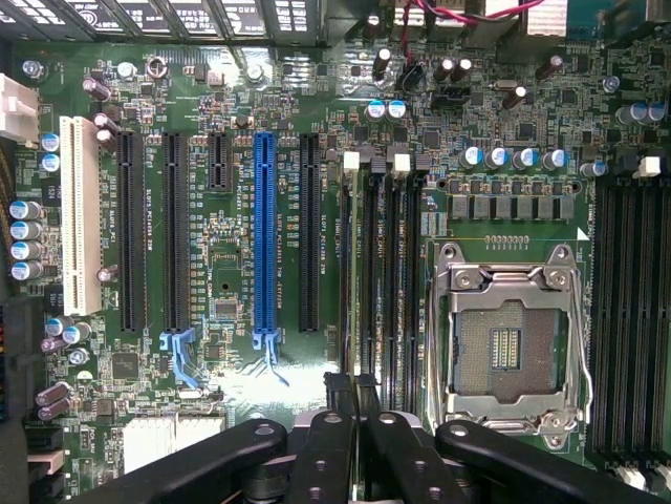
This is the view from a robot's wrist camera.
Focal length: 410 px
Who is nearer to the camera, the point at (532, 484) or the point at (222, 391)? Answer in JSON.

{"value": "point at (532, 484)"}

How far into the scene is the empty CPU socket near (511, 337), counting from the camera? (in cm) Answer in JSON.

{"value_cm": 20.0}

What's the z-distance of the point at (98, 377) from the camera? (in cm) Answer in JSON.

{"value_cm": 19.5}

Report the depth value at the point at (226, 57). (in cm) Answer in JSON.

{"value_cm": 19.0}

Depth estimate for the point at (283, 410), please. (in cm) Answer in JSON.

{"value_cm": 19.9}

